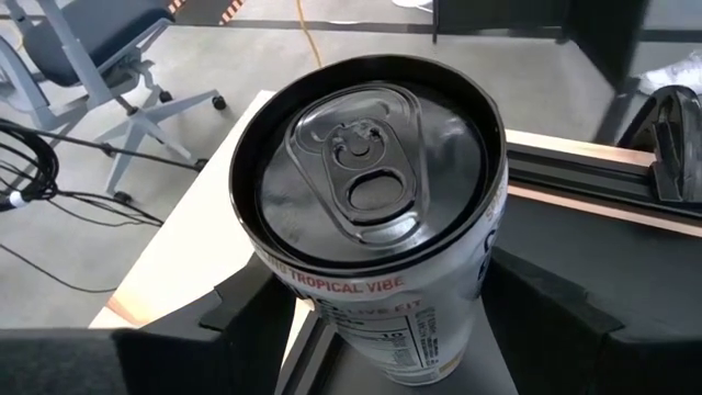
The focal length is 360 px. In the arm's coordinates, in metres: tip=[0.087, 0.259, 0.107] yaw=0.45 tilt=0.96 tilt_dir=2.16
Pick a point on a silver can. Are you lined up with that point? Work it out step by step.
Silver can: pixel (373, 209)
Spot straight below the gripper: (387, 263)
Gap right in the picture ≈ 0.003 m
Gap up in the picture ≈ -0.012 m (measured parallel to the ground, though from here the point appears above the landing spot)
Picture right, in the arm's axes = (cos(yaw), sin(yaw)) = (cos(0.45), sin(0.45)) = (0.900, 0.435)
Picture up, in the arm's axes = (-sin(yaw), cos(yaw)) = (-0.435, 0.900)
Move = gap right × picture right + gap up × picture up = 0.003 × (0.900, 0.435) + (-0.012) × (-0.435, 0.900) = (0.008, -0.009) m
Target = tip + move = (0.087, 0.259) + (0.008, -0.009) = (0.095, 0.250) m
Distance to move = √(0.008² + (-0.009)²) = 0.012 m
Lined up (within 0.02 m)? 0.012 < 0.02, so yes
